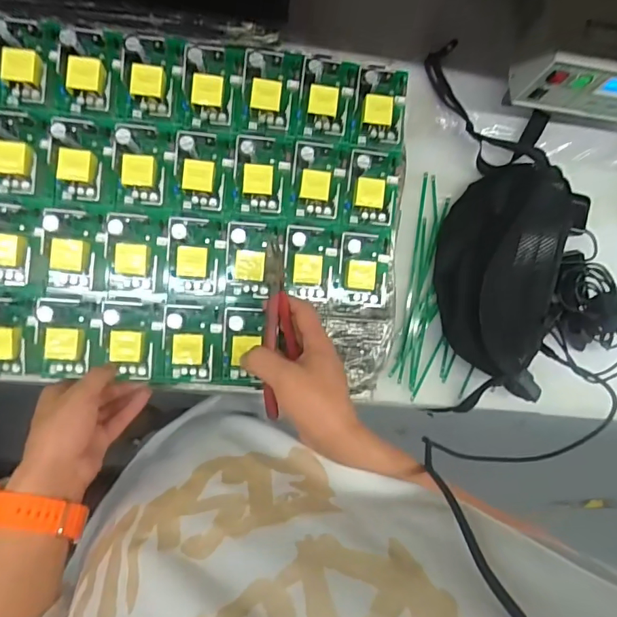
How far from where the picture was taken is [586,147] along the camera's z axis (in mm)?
685

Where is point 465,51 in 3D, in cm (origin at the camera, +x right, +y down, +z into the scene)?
(21.2, -34.7, 64.3)

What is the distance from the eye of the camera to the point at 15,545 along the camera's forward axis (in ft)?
1.141

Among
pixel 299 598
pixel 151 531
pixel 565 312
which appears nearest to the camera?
pixel 299 598

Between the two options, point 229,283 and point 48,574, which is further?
point 229,283

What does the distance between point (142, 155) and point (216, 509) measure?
0.332 m

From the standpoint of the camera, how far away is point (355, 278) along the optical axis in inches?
19.83

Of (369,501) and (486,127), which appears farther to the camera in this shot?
(486,127)

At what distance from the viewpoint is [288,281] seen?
49.6 cm

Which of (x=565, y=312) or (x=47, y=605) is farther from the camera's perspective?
(x=565, y=312)

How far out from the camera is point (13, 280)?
0.455 metres

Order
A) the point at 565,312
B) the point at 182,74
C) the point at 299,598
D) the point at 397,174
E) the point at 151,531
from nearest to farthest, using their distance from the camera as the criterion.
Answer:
the point at 299,598 < the point at 151,531 < the point at 182,74 < the point at 397,174 < the point at 565,312

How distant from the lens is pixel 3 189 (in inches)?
18.10

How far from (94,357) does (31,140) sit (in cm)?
21.9

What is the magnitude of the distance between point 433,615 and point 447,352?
18.60 inches

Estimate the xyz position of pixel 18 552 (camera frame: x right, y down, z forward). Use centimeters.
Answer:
(-21.1, 17.8, 34.7)

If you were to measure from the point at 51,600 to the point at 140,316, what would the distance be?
0.248 m

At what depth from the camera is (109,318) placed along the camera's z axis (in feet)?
1.494

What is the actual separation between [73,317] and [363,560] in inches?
14.21

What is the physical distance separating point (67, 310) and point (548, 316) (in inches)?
21.90

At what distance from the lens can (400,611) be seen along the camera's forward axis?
0.743ft

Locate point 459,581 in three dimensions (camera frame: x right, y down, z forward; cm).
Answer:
(7.6, 13.8, 24.1)

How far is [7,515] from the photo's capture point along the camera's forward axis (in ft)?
1.160
